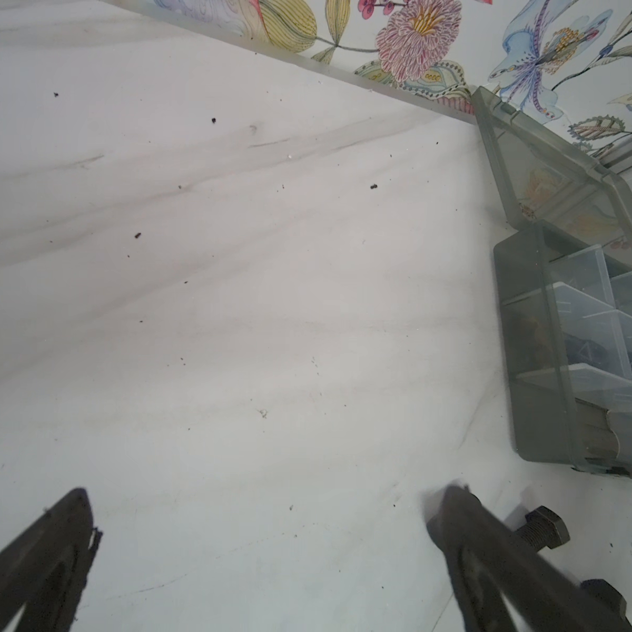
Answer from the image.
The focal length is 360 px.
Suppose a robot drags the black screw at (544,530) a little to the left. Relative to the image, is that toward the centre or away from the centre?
Toward the centre
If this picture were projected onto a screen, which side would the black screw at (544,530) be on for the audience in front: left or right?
Right
